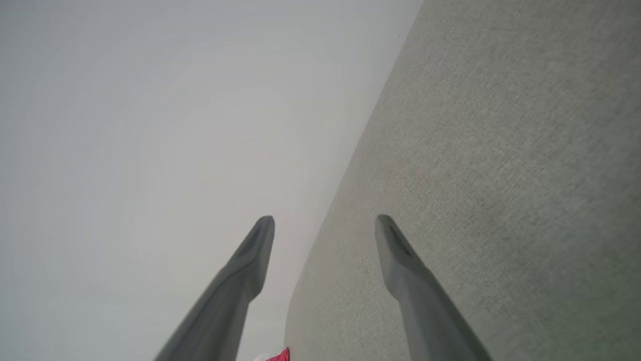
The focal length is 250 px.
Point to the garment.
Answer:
(275, 360)

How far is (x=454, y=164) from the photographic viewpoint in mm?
181

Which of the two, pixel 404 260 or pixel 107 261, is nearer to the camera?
pixel 404 260

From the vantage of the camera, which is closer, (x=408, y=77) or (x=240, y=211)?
(x=408, y=77)

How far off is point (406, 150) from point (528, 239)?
13.6cm

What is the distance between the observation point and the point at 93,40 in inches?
17.23

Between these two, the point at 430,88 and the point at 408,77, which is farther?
the point at 408,77

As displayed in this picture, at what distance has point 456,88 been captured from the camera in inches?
7.71

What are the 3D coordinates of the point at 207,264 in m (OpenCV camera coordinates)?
(-0.370, 0.279, 0.814)

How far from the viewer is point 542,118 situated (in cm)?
12.9

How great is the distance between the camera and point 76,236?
26.87 inches

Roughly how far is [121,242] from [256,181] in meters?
0.45

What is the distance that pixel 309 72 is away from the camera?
1.721ft

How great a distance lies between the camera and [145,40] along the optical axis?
45.9cm

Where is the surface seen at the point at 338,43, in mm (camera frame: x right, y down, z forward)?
(38, -273, 497)

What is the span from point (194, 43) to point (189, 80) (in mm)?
76

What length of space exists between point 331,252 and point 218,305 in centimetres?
33.6

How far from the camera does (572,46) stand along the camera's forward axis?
12.0cm
